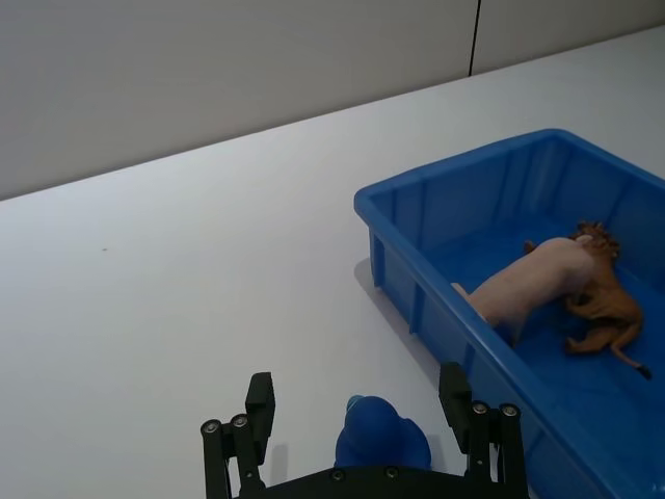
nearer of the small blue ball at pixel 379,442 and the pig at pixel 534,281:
the small blue ball
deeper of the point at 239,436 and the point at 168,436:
the point at 168,436
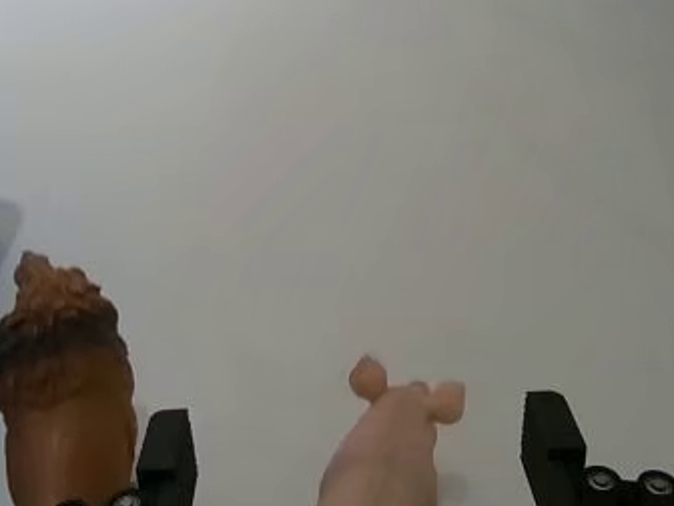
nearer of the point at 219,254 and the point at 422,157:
the point at 219,254
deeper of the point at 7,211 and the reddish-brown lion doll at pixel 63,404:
the point at 7,211
